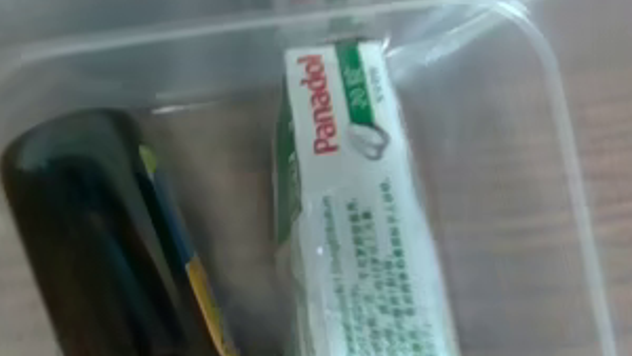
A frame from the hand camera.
Prompt: Guess how far pixel (241,192) is from the lens.
[A] 7.7 inches [B] 26.2 inches [C] 11.6 inches [D] 17.4 inches
Response: [A] 7.7 inches

Prompt: Guess how far pixel (260,264) is from the lens.
[A] 16.9 inches [B] 7.7 inches
Response: [B] 7.7 inches

Prompt: Guess how far pixel (569,106) is from the lens.
[A] 9.0 inches [B] 4.6 inches
Response: [A] 9.0 inches

Prompt: Guess how far pixel (597,188) is from the lens.
[A] 9.0 inches [B] 5.9 inches
Response: [A] 9.0 inches

Prompt: Guess how far pixel (331,224) is from the lens.
[A] 5.4 inches [B] 3.4 inches
Response: [A] 5.4 inches

Prompt: Guess how far pixel (304,144) is from the lens.
[A] 5.5 inches [B] 3.6 inches
Response: [A] 5.5 inches

Prompt: Can you tell if pixel (302,293) is more than 4 inches away from the camera?
[A] Yes [B] No
Response: [A] Yes

Prompt: what is distance between pixel (241,192) and pixel (304,144)
[A] 6.9 inches [B] 4.1 inches [C] 11.7 inches [D] 2.4 inches
Response: [D] 2.4 inches

